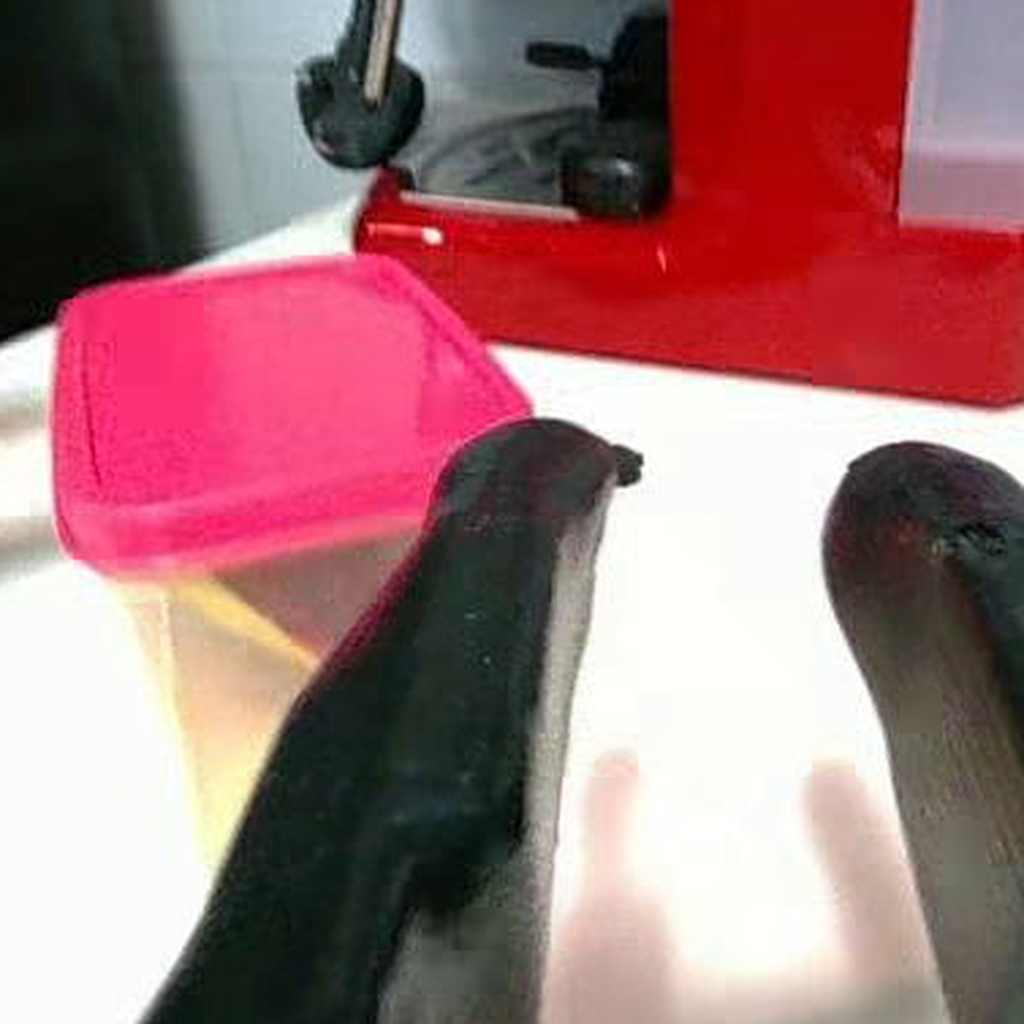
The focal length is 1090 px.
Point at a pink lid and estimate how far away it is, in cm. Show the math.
Location: (248, 414)
Edge pixels: (53, 437), (515, 388)
Span in pixels = √((515 − 53)² + (437 − 388)²) = 465 px
Actual span ≈ 6.5 cm
Distance from the camera = focal length × actual span ÷ span in pixels = 1090 × 6.5 ÷ 465 = 15.2 cm
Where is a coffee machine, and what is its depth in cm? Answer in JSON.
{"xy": [870, 167], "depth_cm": 29.9}
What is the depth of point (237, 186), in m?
0.691
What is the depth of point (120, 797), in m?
0.179
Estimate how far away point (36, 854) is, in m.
0.168
